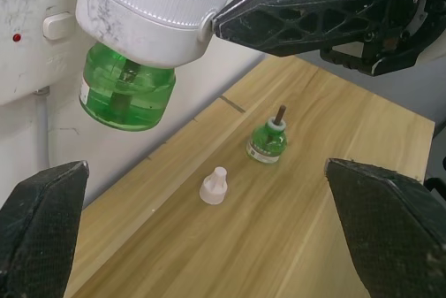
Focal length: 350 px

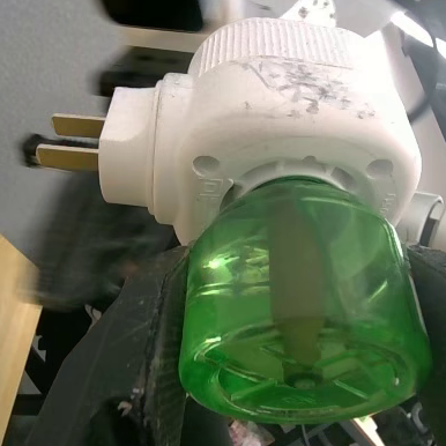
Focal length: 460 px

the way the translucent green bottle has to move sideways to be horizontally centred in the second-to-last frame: right.
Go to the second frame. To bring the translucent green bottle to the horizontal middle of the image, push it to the left.
